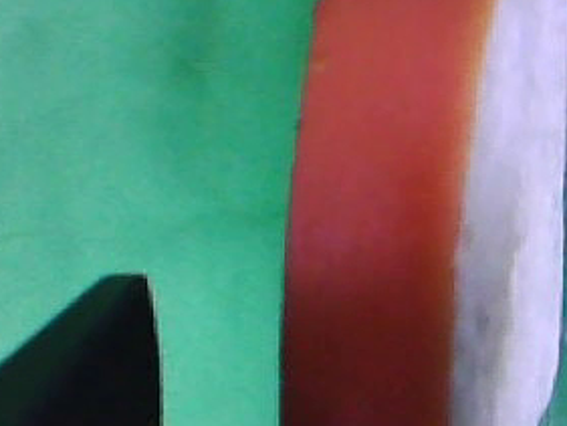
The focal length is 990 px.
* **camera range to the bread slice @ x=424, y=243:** 10 cm
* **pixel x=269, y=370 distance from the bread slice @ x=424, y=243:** 15 cm
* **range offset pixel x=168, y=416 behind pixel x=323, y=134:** 14 cm
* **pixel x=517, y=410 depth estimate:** 15 cm
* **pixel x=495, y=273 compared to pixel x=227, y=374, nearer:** pixel x=495, y=273
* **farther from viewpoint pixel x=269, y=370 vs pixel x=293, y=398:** pixel x=269, y=370
